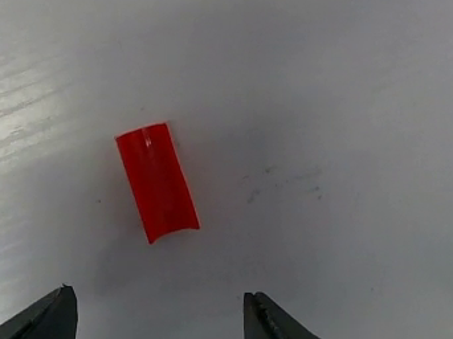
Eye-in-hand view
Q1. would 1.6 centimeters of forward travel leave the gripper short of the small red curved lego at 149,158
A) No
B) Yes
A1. B

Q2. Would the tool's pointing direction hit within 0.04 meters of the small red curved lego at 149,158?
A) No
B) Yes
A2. B

